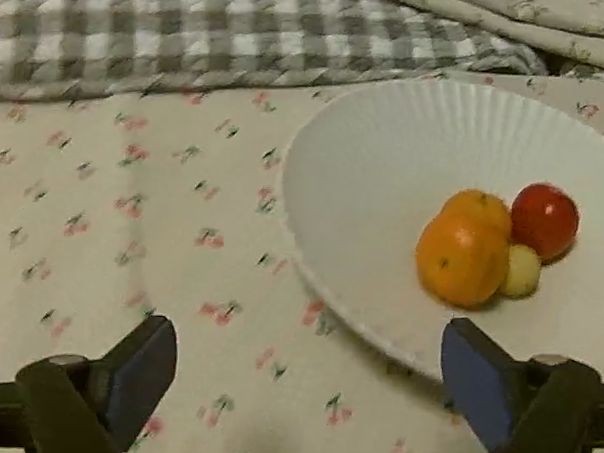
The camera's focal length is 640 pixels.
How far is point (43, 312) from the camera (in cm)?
25.8
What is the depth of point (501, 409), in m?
0.108
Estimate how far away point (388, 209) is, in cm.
31.8
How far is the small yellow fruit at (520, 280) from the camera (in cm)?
30.2
